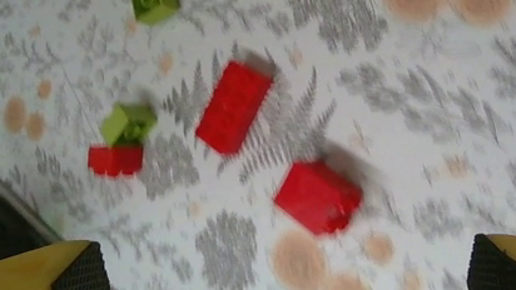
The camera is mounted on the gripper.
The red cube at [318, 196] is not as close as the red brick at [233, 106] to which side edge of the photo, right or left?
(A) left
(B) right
A
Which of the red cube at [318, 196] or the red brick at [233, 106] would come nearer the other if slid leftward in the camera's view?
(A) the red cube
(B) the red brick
A
